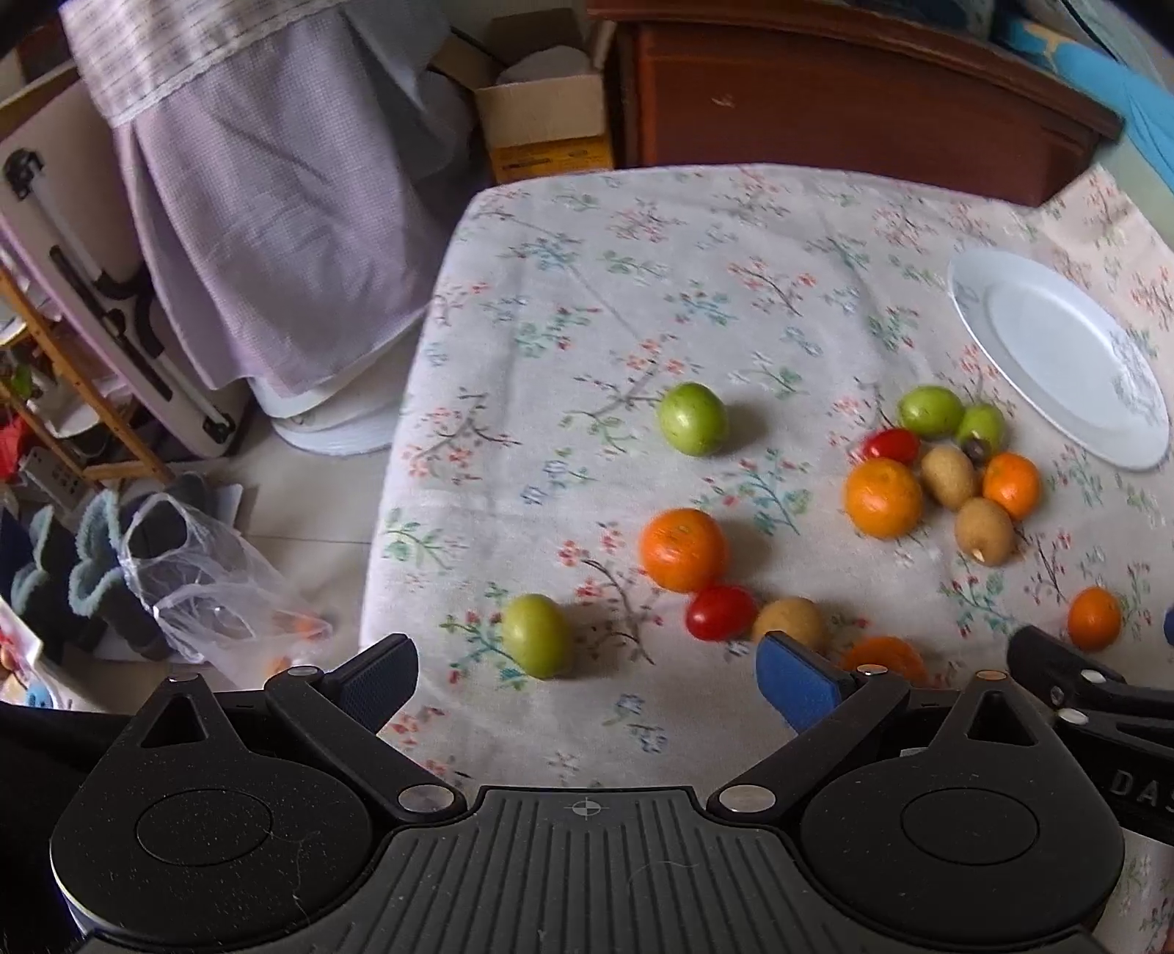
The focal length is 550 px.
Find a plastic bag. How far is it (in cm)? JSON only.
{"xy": [218, 601], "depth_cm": 39.0}
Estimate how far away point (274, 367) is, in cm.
49.6
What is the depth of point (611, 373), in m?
0.271
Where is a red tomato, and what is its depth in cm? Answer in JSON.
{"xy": [719, 614], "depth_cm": 18.6}
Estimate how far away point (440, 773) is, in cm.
17.1
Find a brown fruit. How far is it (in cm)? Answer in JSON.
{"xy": [984, 531], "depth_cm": 18.7}
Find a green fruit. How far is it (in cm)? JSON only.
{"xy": [536, 634], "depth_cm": 18.2}
